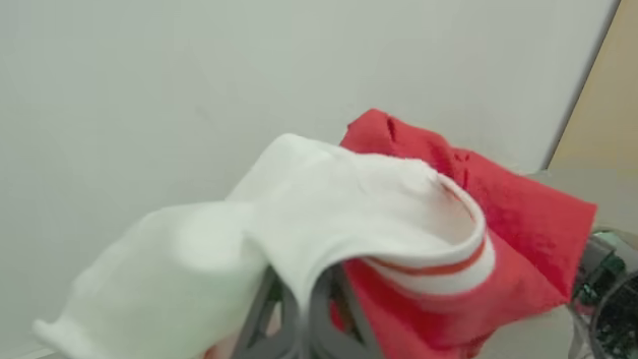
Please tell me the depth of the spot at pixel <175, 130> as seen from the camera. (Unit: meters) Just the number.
0.715
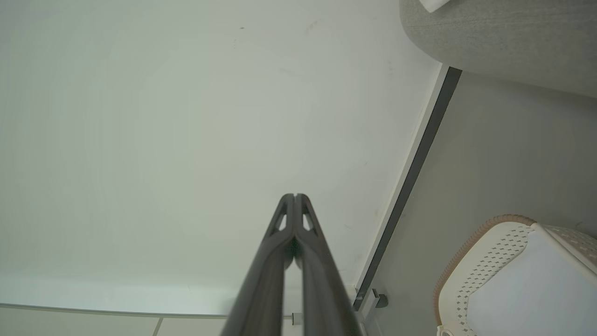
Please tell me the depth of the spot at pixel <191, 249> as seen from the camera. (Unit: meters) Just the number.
0.909
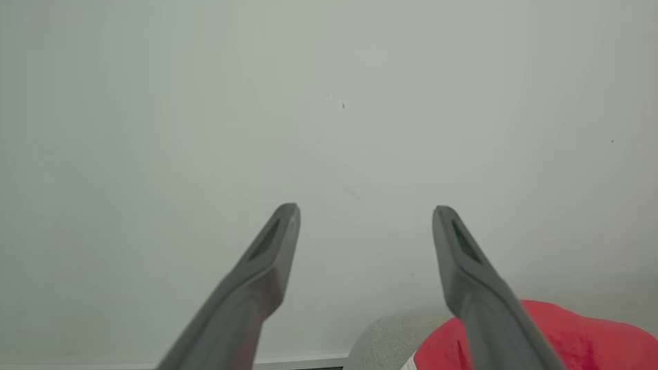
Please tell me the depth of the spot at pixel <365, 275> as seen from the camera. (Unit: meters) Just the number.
0.677
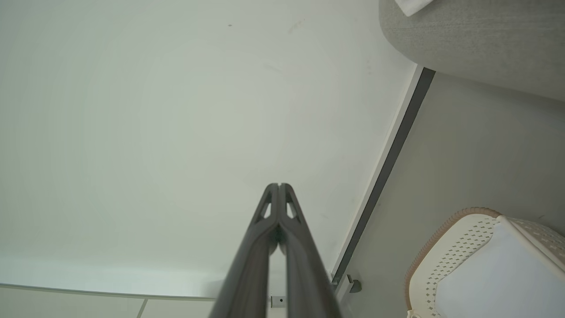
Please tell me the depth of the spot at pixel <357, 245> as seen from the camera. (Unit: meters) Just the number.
0.984
